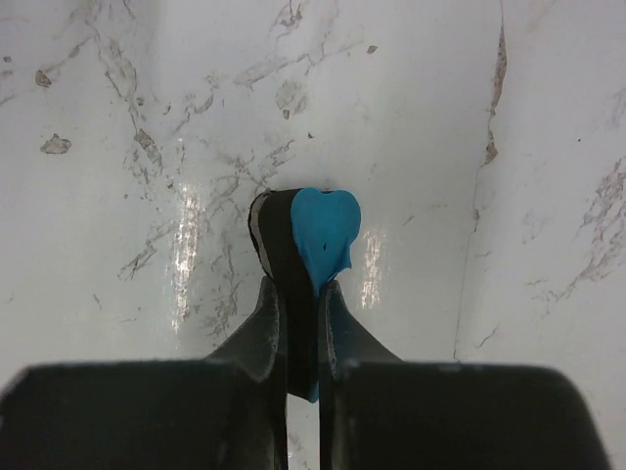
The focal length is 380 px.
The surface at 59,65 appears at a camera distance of 15cm.
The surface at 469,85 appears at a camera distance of 15cm.
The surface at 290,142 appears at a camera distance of 15cm.
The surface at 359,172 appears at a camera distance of 15cm.
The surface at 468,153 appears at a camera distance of 16cm.
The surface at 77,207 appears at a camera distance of 15cm.
